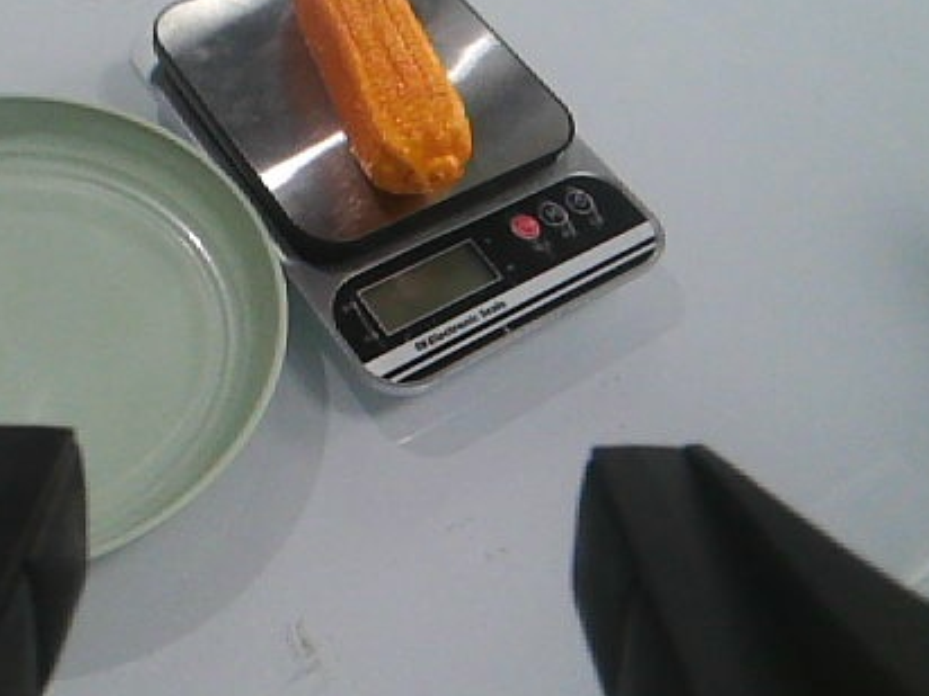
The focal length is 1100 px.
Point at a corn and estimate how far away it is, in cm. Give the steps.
Position in the image: (395, 97)
Opposite edges: (325, 84), (429, 40)
Span in the image = √((429 - 325)² + (84 - 40)²) = 113 px
Actual span ≈ 4.3 cm
Depth = focal length × actual span / span in the image = 1100 × 4.3 / 113 = 41.9 cm
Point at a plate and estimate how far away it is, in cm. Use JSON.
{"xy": [19, 262], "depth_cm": 41.6}
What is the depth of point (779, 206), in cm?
49.7
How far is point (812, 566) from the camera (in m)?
0.084
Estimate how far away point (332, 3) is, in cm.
43.0
